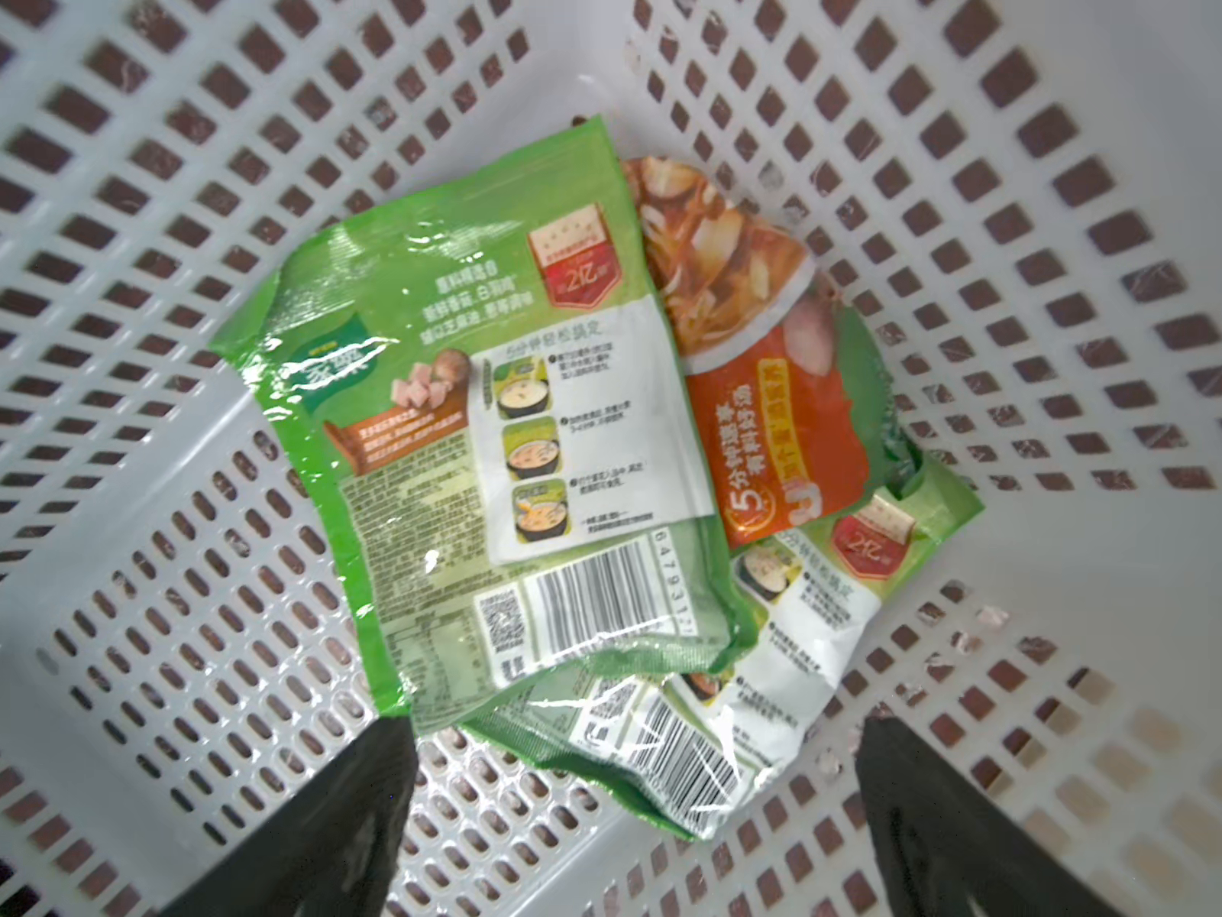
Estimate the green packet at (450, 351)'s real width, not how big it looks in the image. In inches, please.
5 inches

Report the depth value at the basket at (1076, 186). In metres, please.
0.09 metres

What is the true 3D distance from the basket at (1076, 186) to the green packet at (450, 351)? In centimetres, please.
15 centimetres

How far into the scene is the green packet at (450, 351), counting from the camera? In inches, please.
6 inches

